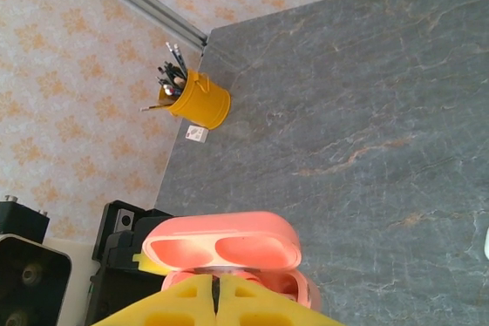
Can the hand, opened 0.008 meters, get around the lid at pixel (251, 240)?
Nope.
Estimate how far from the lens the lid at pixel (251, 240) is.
Approx. 11.7 centimeters.
